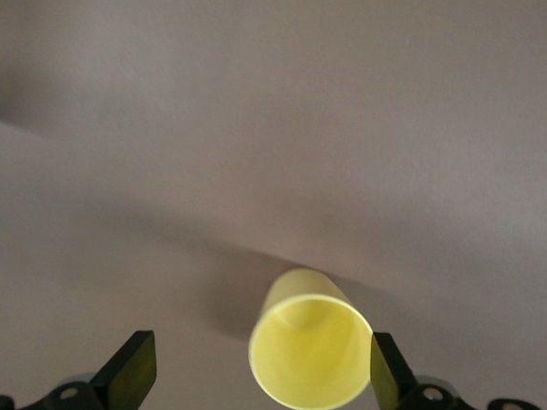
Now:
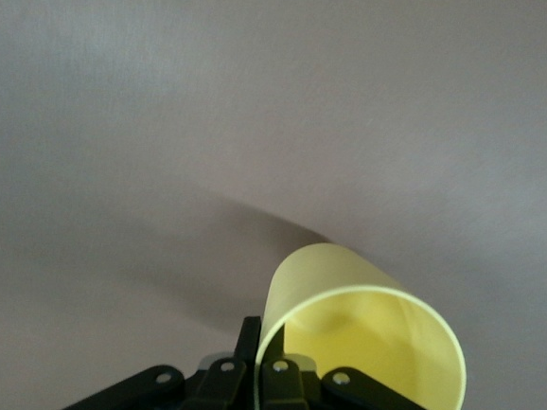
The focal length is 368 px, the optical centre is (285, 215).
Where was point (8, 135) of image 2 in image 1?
[91, 205]
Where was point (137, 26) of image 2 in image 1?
[178, 122]
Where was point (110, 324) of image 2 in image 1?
[168, 336]
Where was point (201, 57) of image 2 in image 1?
[224, 140]
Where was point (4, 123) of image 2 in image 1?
[87, 197]
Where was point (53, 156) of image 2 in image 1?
[122, 217]
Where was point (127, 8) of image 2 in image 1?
[170, 111]
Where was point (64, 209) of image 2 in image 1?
[132, 254]
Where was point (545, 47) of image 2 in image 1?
[467, 114]
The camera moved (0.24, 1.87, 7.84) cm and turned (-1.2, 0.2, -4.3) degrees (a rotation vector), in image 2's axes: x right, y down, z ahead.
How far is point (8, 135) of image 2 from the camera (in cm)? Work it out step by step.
Same point in image 1: (91, 205)
Lens distortion: small
With the camera's turn undone = (91, 205) rotated by (1.2, -0.2, 4.3) degrees = (91, 183)
Shift in x = 91 - 8 = 83 px
Pixels from centre = 91 - 285 = -194 px
Depth = (focal length * move right - pixels from centre * move ahead) / shift = (368 * 0.24 - (-194) * 7.84) / 83 = (88.32 - (-1520.96)) / 83 = 1609.28 / 83 = 19.4 cm
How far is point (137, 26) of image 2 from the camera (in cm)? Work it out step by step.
Same point in image 1: (178, 122)
Lens distortion: small
With the camera's turn undone = (178, 122) rotated by (1.2, -0.2, 4.3) degrees = (184, 106)
Shift in y = 106 - 26 = 80 px
Pixels from centre = 106 - 215 = -109 px
Depth = (focal length * move down - pixels from centre * move ahead) / shift = (368 * 1.87 - (-109) * 7.84) / 80 = (688.16 - (-854.56)) / 80 = 1542.72 / 80 = 19.3 cm
